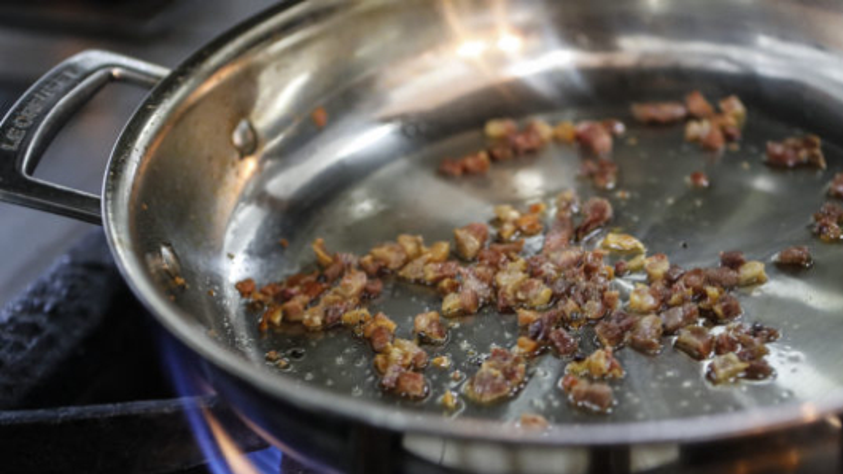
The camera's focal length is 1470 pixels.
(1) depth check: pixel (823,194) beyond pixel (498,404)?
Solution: yes
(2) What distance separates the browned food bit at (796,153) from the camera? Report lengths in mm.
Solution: about 488 mm
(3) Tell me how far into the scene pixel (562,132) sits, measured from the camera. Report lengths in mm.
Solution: about 510 mm
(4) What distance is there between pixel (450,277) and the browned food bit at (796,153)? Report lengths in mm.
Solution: about 126 mm
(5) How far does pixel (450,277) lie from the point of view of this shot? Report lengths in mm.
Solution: about 452 mm
